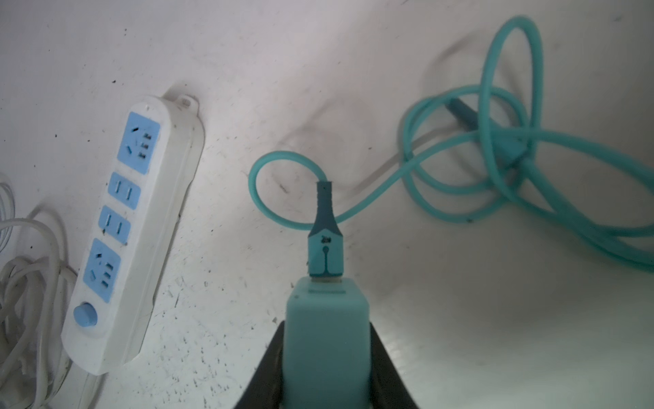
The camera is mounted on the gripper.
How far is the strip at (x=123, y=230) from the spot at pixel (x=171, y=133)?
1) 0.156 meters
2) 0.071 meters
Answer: 2
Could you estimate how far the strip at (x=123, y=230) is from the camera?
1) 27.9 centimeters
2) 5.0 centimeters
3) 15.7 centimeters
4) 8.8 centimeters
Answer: 3
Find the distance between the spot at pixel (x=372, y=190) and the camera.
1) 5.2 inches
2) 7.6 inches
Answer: 1
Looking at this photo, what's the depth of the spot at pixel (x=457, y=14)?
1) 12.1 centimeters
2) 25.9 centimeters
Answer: 1
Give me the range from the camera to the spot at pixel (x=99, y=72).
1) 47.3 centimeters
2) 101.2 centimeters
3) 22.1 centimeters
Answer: 3
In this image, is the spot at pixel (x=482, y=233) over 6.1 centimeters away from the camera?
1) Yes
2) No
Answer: 1
